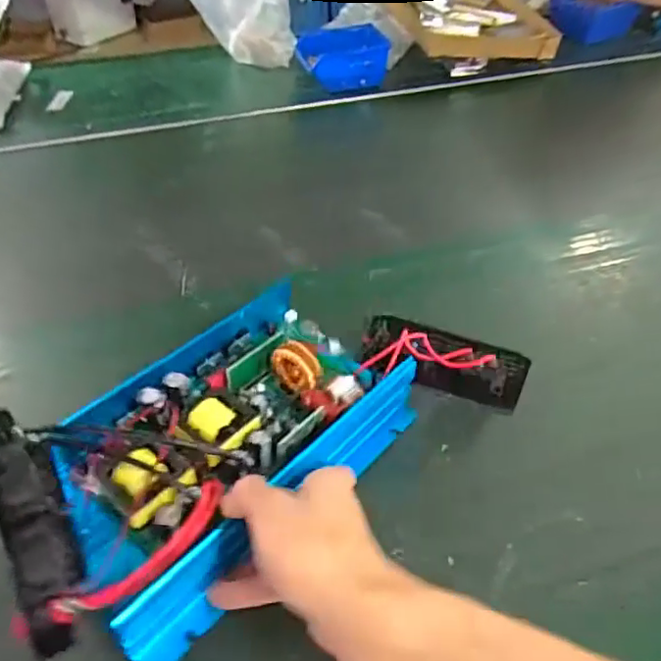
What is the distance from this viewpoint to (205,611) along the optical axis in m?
0.350

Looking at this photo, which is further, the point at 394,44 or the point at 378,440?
the point at 394,44

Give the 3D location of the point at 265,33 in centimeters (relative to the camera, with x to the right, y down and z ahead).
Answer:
(-10.3, -46.8, 91.5)

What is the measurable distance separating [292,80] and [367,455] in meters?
0.726

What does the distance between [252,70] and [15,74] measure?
372 millimetres

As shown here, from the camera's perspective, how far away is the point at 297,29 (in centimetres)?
98.8

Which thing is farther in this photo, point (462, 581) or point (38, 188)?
point (38, 188)

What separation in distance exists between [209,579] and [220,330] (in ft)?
0.640

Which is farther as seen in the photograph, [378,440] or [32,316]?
[32,316]

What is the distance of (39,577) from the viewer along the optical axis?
30.0cm

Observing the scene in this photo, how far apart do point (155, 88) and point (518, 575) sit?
2.856 feet

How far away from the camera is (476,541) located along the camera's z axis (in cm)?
39.9

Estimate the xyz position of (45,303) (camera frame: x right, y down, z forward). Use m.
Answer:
(-0.511, -0.048, 1.041)

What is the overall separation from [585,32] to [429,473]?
2.776 feet

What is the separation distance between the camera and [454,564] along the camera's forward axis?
390 mm

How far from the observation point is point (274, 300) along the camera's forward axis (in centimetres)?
51.0

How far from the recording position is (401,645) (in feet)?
0.823

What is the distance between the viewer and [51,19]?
7.577 ft

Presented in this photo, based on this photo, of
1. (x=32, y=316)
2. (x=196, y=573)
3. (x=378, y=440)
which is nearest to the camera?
(x=196, y=573)

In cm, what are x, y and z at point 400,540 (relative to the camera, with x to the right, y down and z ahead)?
(4.9, 14.7, 40.5)

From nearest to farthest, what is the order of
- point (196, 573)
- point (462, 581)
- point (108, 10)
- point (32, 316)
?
point (196, 573), point (462, 581), point (32, 316), point (108, 10)

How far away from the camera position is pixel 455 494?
431 mm

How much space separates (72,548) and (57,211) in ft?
2.605
